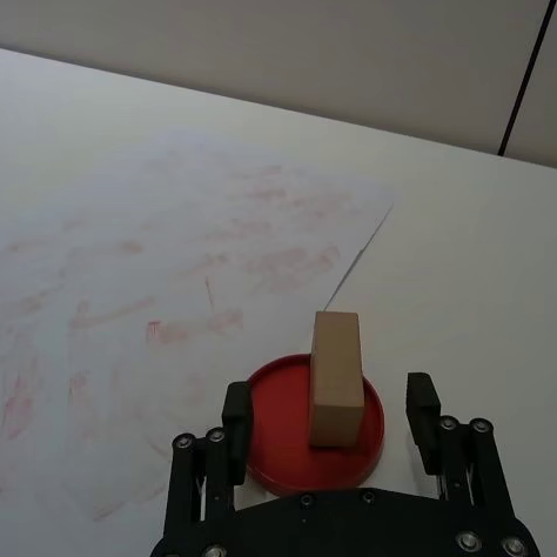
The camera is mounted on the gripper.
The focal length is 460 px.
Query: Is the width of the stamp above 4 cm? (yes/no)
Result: no
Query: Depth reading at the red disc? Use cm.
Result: approximately 20 cm
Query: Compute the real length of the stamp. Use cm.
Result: approximately 6 cm
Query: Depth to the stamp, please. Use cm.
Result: approximately 18 cm
